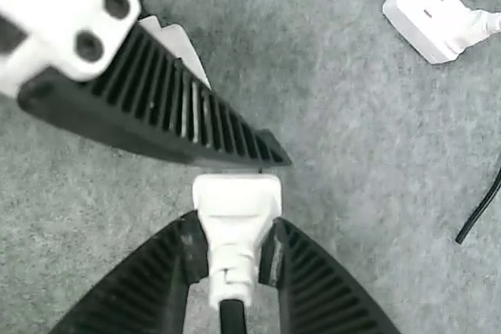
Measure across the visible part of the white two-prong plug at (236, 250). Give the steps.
True size ≈ 3.4 cm
Edge pixels: (236, 175), (236, 299)
Apparent size = 299 - 175 = 124 px
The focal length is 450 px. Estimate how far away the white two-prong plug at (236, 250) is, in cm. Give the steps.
Depth = focal length × true size / apparent size = 450 × 3.4 / 124 = 12.3 cm
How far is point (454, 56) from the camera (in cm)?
28.3
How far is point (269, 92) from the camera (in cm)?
26.4
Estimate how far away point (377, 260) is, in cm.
28.9
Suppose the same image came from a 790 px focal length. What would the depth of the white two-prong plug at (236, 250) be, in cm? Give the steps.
Depth = focal length × true size / apparent size = 790 × 3.4 / 124 = 21.7 cm
